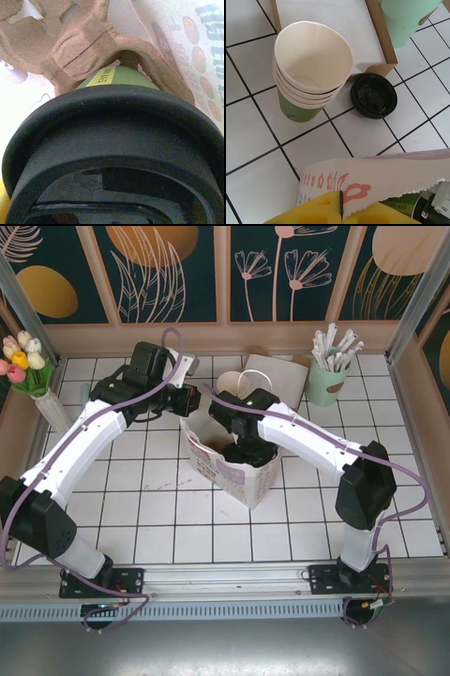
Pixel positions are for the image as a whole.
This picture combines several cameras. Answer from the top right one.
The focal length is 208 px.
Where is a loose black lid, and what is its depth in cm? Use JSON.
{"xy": [374, 96], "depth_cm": 40.2}
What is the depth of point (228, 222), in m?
0.28
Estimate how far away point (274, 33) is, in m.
0.40
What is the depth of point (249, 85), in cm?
35.2
